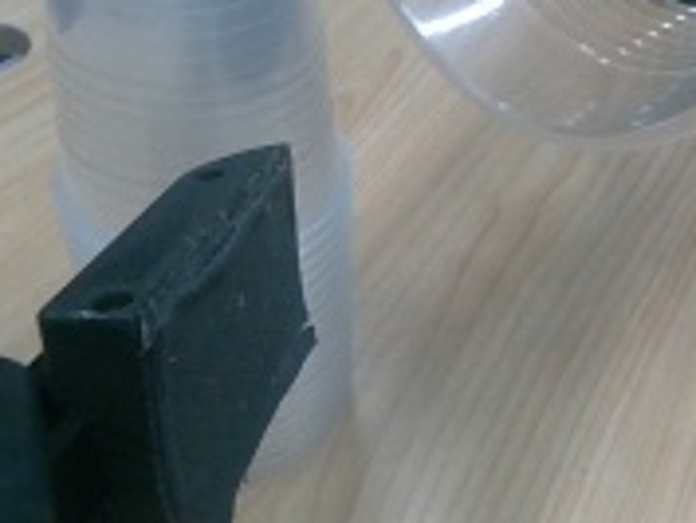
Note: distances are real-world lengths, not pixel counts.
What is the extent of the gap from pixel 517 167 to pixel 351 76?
0.101 metres

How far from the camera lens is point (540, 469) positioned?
10.38 inches

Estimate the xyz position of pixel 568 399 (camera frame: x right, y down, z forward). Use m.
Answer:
(0.073, 0.046, 0.282)

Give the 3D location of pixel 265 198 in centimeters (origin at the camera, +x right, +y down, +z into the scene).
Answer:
(-0.9, -0.7, 9.6)

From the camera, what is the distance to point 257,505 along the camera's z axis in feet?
0.853

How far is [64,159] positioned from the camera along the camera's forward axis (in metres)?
0.201

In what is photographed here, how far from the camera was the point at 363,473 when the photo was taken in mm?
266

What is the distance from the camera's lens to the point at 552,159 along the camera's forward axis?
0.376 m

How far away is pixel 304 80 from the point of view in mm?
190

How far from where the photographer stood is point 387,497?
0.853 ft

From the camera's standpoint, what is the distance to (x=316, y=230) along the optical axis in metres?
0.212

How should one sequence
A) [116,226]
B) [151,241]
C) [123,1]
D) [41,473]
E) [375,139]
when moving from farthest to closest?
1. [375,139]
2. [116,226]
3. [123,1]
4. [151,241]
5. [41,473]

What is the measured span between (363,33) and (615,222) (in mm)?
183

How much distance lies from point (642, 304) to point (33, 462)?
27.6 cm

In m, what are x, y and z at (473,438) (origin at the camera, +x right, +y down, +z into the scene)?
(0.040, 0.055, 0.273)

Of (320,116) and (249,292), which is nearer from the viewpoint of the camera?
(249,292)

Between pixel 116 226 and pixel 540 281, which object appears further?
pixel 540 281

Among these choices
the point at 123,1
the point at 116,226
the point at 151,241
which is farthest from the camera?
the point at 116,226

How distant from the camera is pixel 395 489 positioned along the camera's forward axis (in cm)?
26.1

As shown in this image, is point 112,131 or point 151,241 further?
point 112,131

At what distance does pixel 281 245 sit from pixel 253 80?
0.087 meters

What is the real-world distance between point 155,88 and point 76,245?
50 mm

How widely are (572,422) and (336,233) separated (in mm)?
109
